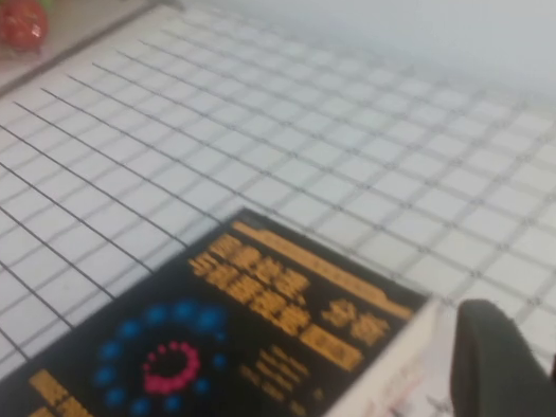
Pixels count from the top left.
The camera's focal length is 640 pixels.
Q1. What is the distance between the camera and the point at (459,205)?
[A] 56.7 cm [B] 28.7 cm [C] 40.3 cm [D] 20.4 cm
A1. A

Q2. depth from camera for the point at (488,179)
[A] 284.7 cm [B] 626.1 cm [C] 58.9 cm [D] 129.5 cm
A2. C

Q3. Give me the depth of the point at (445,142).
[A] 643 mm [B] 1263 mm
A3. A

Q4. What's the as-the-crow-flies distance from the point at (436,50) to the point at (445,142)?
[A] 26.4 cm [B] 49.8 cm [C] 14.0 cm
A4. C

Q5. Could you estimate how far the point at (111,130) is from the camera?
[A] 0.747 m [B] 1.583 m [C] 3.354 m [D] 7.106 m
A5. A

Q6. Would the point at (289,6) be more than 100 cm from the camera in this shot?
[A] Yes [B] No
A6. B

